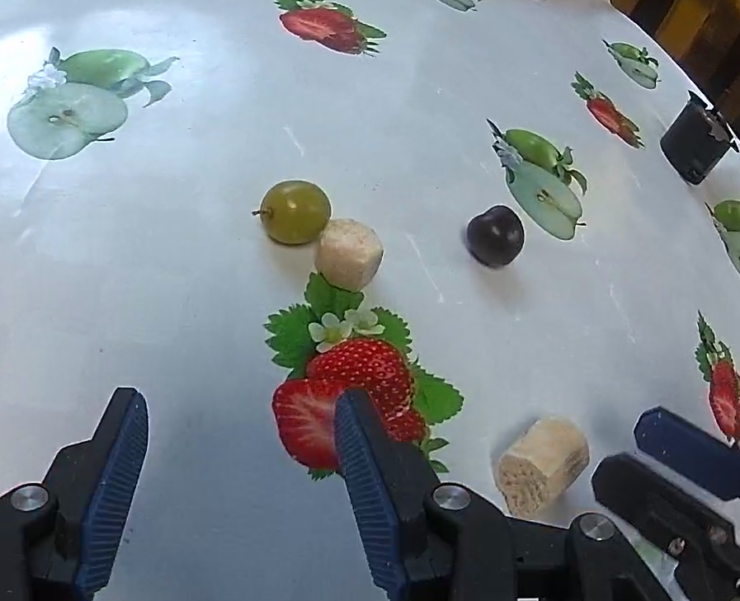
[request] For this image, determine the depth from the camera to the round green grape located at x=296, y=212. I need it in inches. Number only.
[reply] 7.5
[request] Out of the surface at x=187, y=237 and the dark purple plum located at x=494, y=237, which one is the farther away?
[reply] dark purple plum located at x=494, y=237
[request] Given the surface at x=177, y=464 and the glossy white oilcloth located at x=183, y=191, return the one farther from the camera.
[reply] glossy white oilcloth located at x=183, y=191
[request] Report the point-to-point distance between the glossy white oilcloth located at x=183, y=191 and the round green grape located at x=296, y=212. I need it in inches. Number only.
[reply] 2.1
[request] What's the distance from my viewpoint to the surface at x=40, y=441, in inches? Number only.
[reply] 5.2
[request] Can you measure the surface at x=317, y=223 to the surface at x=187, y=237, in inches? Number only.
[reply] 2.0
